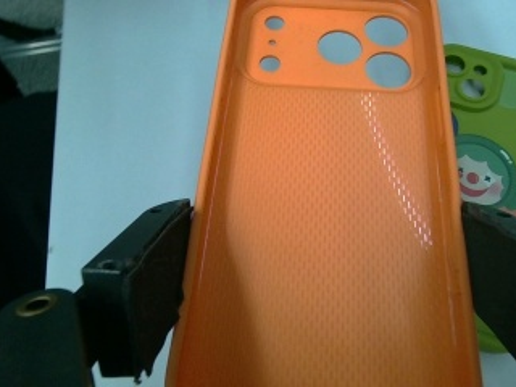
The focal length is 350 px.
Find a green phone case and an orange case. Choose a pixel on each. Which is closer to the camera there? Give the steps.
Green phone case: at (510, 94), depth: about 18.3 cm
Orange case: at (328, 303), depth: about 8.5 cm
Compare the depths: 8.5 < 18.3
Answer: orange case
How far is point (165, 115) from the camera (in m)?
0.197
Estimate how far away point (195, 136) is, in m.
0.191
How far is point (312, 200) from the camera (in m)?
0.095
